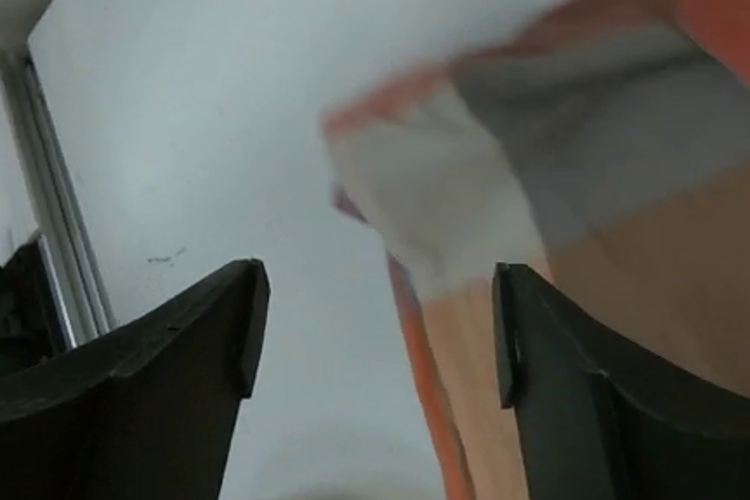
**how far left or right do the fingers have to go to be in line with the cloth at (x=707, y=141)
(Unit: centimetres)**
Right 12.0 cm

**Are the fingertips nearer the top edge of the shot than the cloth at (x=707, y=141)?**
No

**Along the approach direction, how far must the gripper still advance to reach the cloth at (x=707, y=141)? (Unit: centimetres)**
9.9 cm

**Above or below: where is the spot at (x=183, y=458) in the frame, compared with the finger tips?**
Below

